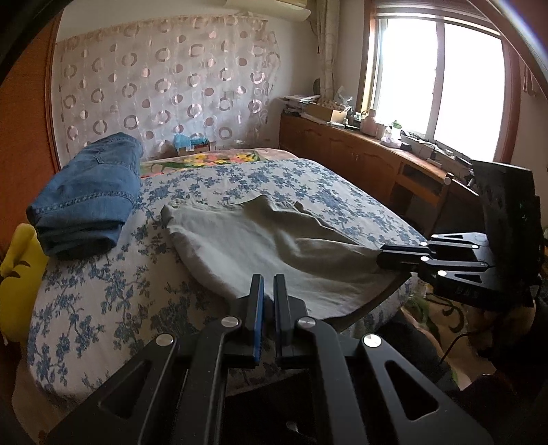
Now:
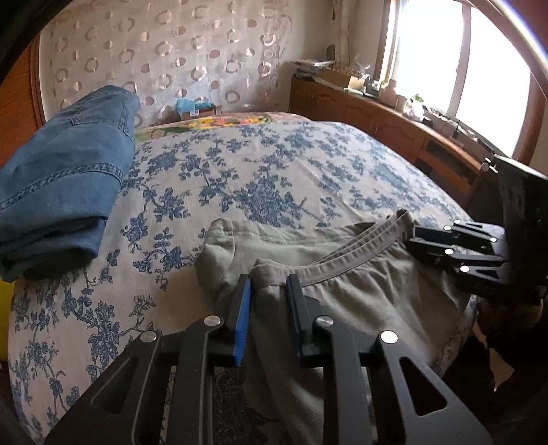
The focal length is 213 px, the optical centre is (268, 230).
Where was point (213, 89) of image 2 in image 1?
[208, 125]
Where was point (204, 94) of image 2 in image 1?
[200, 131]
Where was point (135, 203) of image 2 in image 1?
[140, 219]
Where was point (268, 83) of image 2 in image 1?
[258, 119]
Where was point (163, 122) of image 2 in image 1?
[161, 156]
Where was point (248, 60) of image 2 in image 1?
[240, 98]
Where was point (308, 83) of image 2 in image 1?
[295, 119]
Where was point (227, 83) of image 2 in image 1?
[221, 120]
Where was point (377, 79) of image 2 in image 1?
[359, 110]
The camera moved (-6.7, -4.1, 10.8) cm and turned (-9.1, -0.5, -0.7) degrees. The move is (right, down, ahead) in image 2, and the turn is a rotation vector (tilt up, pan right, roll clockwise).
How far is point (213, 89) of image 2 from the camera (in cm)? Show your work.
Same point in image 1: (208, 125)
Lens distortion: too large to triangulate
Estimated depth ~ 150.1 cm
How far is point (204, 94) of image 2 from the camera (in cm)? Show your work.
Same point in image 1: (200, 131)
Lens distortion: too large to triangulate
Estimated depth ~ 150.8 cm
